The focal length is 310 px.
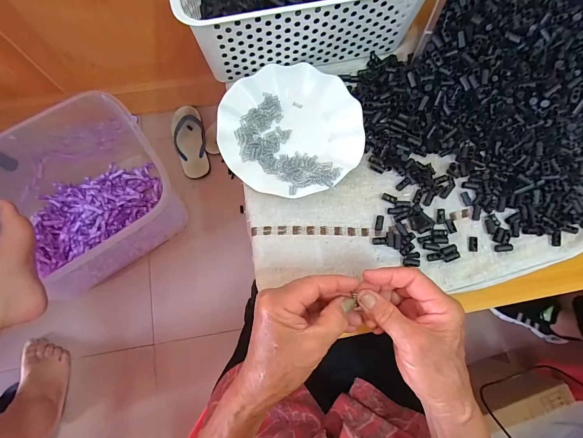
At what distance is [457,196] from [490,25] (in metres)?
0.203

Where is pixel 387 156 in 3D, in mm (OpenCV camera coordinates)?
(125, -81, 402)

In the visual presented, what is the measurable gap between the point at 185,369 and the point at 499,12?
92.1 cm

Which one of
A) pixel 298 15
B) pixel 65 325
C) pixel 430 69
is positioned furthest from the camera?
pixel 65 325

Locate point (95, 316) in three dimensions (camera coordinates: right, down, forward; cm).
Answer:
(-51.2, 25.3, 80.5)

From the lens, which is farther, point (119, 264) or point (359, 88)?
point (119, 264)

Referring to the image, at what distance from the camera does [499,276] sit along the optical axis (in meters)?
0.368

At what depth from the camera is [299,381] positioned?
0.254m

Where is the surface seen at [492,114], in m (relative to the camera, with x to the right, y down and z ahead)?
(0.257, -0.133, 0.394)

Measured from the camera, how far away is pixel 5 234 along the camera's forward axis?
0.531 meters

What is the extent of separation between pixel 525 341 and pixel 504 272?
24.76 inches

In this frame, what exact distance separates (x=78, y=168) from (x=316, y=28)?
0.868 m

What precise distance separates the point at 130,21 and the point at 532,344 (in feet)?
4.038

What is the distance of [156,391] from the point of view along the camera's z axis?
2.549 feet

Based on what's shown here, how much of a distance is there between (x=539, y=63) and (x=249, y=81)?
1.172 feet

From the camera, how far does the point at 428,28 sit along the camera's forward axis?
363mm

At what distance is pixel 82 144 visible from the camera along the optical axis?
36.33 inches

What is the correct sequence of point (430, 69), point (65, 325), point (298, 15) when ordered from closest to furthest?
point (298, 15) < point (430, 69) < point (65, 325)

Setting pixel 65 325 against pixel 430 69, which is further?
pixel 65 325

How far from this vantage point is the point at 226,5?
40.2 centimetres

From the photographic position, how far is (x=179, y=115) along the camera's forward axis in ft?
3.055

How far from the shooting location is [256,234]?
1.253ft

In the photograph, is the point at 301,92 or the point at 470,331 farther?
the point at 470,331
